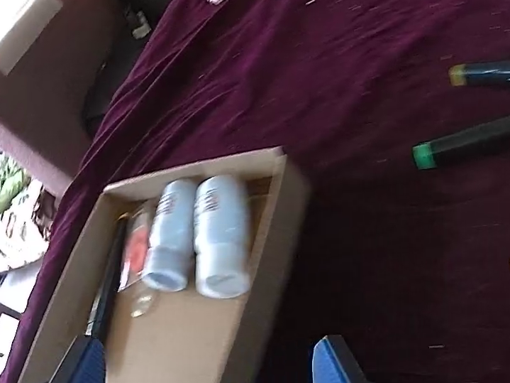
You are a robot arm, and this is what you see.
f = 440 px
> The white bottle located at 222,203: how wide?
about 32 mm
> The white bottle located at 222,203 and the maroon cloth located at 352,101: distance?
about 117 mm
